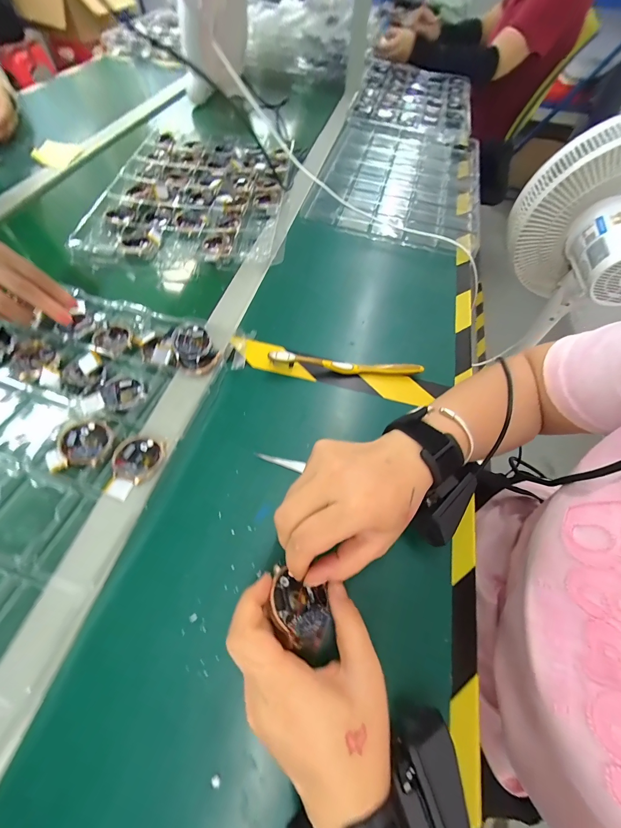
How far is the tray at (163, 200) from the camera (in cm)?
55.1
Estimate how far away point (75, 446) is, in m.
0.297
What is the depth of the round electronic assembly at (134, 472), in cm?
29.6
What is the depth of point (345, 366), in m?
0.364
